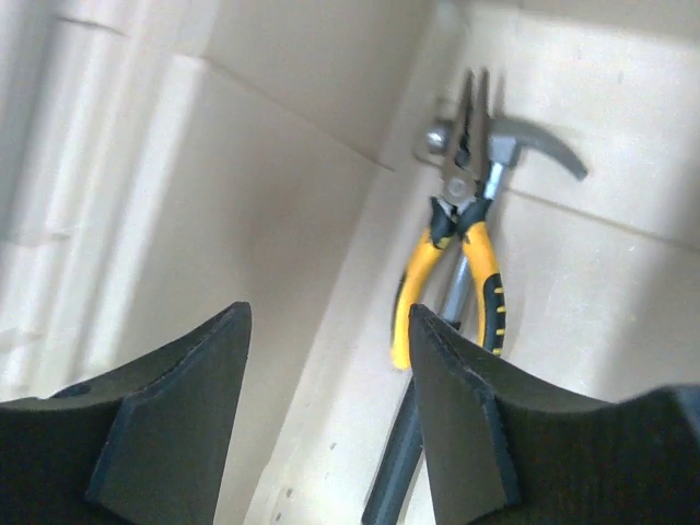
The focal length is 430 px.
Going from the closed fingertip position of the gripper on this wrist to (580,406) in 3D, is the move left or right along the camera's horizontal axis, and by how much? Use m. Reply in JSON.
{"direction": "right", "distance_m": 0.043}

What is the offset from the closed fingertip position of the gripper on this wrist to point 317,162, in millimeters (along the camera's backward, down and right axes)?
(-39, -63, -6)

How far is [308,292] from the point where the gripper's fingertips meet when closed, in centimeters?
8.4

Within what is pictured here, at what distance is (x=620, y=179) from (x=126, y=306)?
226 millimetres

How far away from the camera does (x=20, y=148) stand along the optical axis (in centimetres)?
10.9

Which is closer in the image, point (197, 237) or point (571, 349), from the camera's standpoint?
point (197, 237)

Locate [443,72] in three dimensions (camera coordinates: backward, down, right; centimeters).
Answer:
(-24.0, -10.6, 5.5)

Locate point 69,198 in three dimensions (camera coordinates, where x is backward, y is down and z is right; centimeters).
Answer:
(-11.3, -1.7, -7.5)

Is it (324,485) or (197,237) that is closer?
(197,237)

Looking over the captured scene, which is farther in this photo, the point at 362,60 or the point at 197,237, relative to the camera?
the point at 362,60

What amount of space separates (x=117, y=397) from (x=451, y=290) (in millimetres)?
188

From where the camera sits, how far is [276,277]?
7.64 inches

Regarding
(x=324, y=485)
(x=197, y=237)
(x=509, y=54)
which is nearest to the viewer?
(x=197, y=237)

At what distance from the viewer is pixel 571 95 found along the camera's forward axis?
0.217 m

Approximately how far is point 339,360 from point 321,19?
7.35 inches

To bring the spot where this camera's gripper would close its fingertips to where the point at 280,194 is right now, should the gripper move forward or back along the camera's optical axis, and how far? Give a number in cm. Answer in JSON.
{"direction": "forward", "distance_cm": 2.3}

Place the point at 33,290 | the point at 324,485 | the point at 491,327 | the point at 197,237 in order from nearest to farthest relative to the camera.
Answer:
the point at 33,290, the point at 197,237, the point at 491,327, the point at 324,485

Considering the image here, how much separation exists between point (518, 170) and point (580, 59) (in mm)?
61

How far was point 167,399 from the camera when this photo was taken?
0.083 metres

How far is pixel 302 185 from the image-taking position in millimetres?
184

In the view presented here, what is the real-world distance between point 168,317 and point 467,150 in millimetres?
164

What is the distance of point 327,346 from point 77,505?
207 millimetres

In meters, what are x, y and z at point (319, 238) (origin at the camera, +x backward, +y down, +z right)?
(-0.217, -0.011, -0.014)

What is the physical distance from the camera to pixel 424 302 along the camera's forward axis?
24.6 cm

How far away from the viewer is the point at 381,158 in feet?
0.809

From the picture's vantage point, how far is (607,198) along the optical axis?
0.698 ft

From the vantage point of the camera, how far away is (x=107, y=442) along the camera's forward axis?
0.063 m
